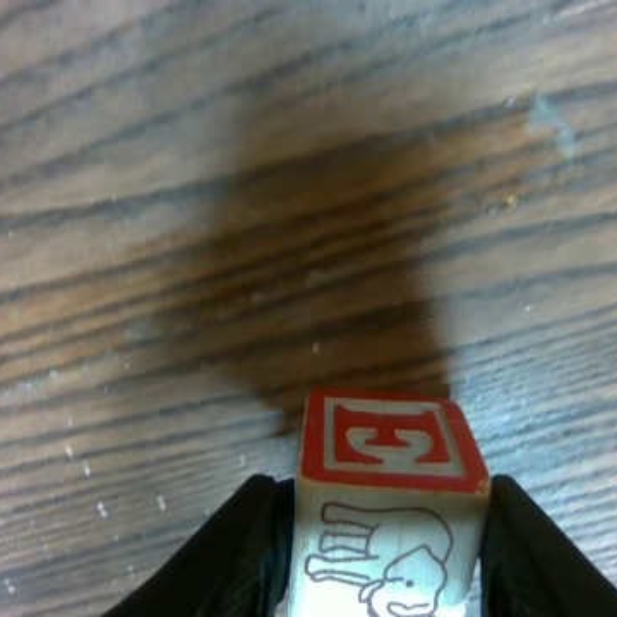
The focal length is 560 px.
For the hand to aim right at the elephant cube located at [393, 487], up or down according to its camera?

up

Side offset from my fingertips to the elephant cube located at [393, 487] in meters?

0.005 right

